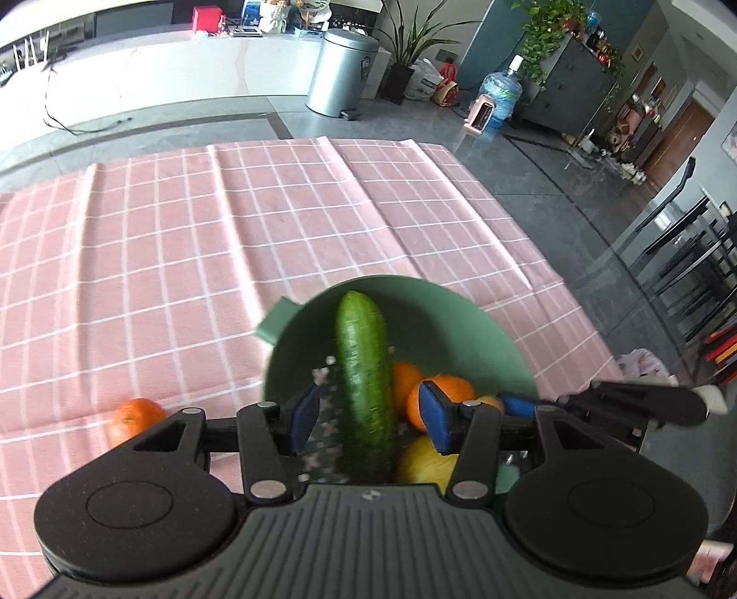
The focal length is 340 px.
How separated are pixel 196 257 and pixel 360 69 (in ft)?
4.44

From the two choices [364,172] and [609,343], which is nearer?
[364,172]

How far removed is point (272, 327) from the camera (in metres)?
0.20

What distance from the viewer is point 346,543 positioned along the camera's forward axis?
0.143 feet

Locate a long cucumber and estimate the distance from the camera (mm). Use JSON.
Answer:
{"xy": [364, 369], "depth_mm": 215}

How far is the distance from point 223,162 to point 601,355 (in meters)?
0.58

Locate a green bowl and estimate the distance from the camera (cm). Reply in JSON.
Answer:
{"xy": [461, 323], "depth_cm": 27.1}

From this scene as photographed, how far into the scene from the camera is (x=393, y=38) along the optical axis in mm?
1491

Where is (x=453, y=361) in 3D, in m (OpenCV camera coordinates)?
(0.071, 0.046, 0.287)

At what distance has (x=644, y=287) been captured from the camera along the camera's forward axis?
5.375 feet

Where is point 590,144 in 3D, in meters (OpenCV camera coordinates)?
(2.420, -1.789, 2.884)

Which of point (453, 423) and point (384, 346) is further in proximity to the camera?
point (384, 346)

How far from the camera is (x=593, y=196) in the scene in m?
2.14

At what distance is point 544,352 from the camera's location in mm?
373

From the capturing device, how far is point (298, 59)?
1.27 m

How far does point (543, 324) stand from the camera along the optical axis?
15.76 inches

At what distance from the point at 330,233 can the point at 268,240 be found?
7.1 cm

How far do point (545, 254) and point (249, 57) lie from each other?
156.3cm

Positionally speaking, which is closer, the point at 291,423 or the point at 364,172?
the point at 291,423

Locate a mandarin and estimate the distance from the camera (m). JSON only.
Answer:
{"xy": [134, 419], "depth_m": 0.173}
